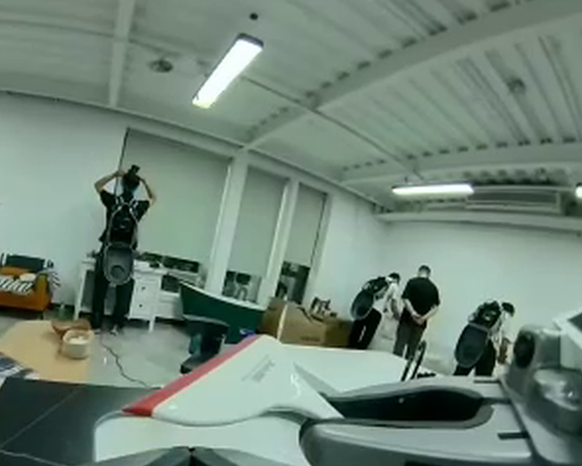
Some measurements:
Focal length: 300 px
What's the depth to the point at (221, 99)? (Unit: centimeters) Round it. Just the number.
338

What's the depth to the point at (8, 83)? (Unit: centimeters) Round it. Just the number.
240

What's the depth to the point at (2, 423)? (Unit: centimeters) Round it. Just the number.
22

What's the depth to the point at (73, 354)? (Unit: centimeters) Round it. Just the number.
101

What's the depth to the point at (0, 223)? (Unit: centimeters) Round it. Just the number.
238

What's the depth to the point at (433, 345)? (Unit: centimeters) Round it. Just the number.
462

